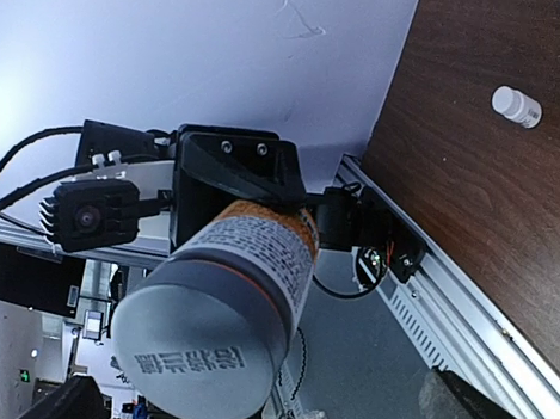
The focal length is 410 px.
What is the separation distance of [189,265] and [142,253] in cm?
70.6

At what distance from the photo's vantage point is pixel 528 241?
1.260 ft

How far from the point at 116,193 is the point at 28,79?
1.811 feet

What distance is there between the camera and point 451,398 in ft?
0.27

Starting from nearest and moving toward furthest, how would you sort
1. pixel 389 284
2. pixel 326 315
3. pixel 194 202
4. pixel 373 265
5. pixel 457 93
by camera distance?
1. pixel 194 202
2. pixel 457 93
3. pixel 389 284
4. pixel 373 265
5. pixel 326 315

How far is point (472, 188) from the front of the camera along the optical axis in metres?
0.48

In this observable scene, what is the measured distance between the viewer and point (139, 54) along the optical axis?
61.2cm

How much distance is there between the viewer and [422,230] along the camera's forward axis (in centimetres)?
55.6

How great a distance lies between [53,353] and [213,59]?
4.68 m

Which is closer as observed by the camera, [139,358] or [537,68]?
[139,358]

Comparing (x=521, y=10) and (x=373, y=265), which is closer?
(x=521, y=10)

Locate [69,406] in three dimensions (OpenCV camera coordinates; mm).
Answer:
(-48, 47, 78)

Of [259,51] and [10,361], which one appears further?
[10,361]

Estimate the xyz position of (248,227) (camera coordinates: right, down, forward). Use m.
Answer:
(-0.011, 0.006, 0.146)

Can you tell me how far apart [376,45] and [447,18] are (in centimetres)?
17.1

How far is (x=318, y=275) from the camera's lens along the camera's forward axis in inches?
32.38

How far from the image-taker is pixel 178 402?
113 mm

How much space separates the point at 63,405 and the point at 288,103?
68.4cm

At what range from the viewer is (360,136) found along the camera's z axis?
0.78 meters

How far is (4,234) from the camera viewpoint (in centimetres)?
66.9

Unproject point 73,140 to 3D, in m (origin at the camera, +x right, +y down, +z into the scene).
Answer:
(-0.363, -0.119, 0.642)

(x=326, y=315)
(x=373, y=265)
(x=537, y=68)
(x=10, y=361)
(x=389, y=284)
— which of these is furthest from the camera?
(x=10, y=361)

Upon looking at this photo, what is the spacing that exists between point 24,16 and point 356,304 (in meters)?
0.75
